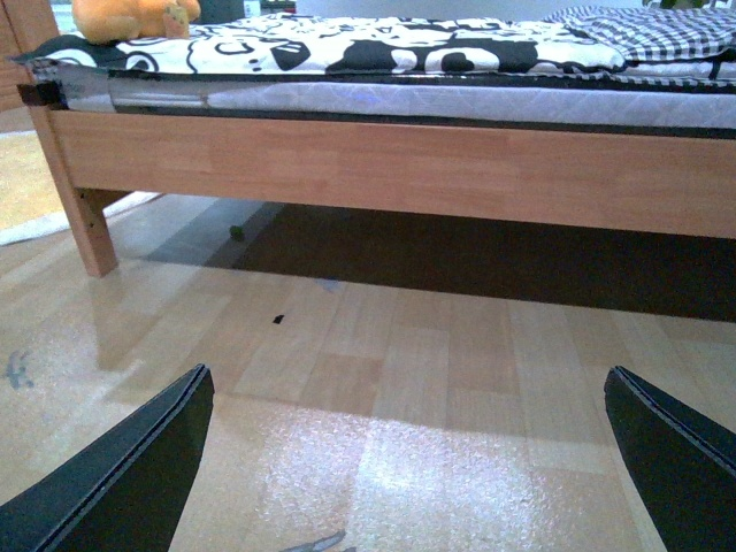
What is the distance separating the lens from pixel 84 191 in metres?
1.067

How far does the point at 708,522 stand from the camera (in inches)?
2.95

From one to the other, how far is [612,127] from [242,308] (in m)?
0.822

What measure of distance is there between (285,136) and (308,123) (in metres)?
0.054

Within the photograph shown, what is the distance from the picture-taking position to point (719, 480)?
0.072 metres

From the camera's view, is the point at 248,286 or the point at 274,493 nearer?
the point at 274,493

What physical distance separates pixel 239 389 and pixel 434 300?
0.472 metres

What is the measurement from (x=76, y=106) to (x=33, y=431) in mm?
655

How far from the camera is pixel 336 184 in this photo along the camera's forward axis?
0.907m

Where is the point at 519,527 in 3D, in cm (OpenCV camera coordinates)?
(19.8, 32.4, 59.7)

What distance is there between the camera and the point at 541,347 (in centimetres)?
91.9

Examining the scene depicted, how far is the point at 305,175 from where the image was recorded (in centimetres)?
91.3

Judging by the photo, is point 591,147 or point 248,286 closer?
point 591,147

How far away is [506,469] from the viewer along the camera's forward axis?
0.679 metres

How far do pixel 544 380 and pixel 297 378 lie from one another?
45.9cm

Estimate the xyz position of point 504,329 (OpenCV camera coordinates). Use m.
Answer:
(0.288, 0.102, 0.969)

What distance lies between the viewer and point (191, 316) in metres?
1.011

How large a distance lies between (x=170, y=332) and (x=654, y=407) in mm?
1004

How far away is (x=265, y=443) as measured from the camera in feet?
2.373

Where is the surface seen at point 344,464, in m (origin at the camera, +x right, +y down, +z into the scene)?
(-0.036, 0.276, 0.689)
